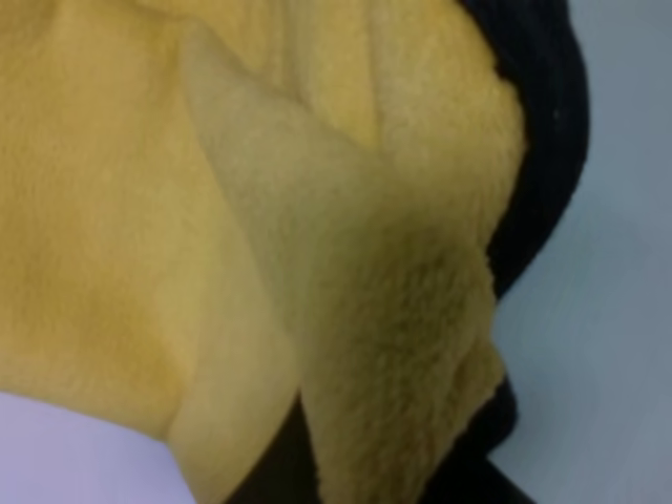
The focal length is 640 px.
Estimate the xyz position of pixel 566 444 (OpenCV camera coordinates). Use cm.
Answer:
(11.7, 9.8, 33.1)

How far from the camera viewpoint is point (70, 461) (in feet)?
0.767

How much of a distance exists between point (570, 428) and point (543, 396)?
0.030m

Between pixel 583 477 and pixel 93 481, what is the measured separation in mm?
246

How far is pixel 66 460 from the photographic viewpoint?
0.764 ft

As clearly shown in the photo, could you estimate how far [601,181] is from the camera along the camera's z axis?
0.947ft

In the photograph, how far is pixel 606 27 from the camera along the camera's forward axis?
267 millimetres

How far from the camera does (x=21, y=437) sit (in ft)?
0.736

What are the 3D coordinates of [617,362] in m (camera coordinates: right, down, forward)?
(0.142, 0.056, 0.327)

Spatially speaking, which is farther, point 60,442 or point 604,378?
point 604,378

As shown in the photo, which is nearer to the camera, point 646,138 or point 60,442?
point 60,442

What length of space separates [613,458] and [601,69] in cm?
20.6

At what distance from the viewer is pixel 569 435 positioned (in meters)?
0.330

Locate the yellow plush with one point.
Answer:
(264, 210)

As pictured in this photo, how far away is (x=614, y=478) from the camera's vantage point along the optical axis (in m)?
0.353

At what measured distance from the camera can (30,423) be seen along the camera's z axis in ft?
0.737
